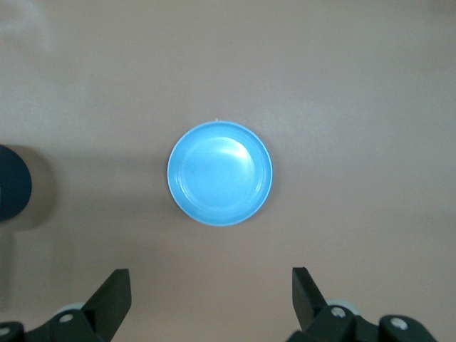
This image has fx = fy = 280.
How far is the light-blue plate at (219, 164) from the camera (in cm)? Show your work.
Real span ≈ 19.8 cm
Opposite edges: (167, 173), (272, 173)
Span in the image = 272 − 167 = 105 px
Depth = focal length × real span ÷ span in the image = 280 × 19.8 ÷ 105 = 52.8 cm
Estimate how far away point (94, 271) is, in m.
0.566
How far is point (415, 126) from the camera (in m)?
0.521
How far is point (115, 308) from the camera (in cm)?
12.9
